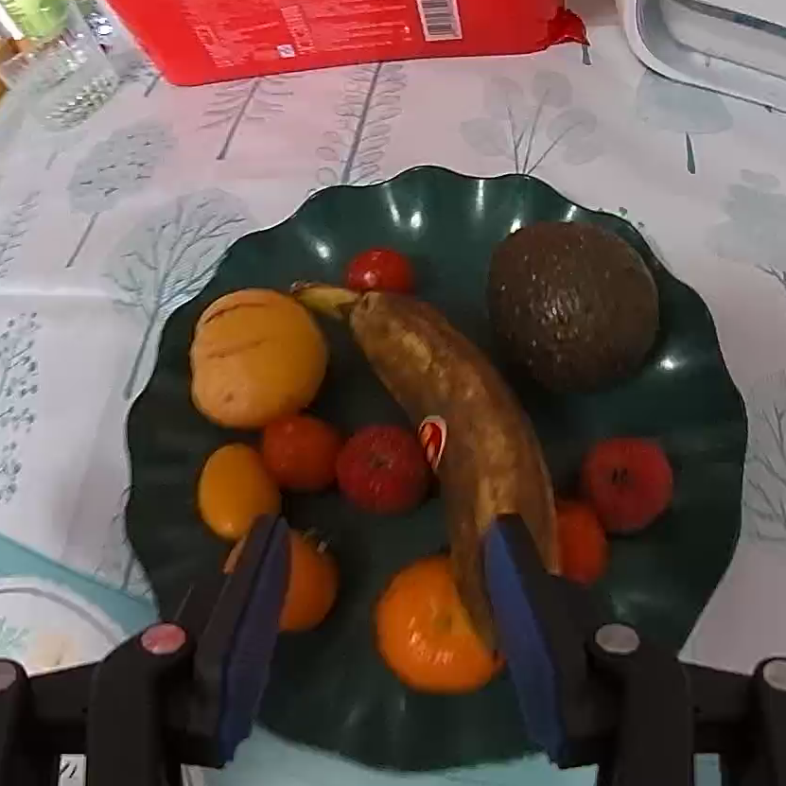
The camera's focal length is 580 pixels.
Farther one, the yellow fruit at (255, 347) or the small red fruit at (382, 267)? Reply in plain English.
The small red fruit is deeper.
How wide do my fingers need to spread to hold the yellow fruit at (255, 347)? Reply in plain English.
That'd be about 51 mm.
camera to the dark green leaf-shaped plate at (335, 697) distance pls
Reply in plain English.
Maybe 184 mm.
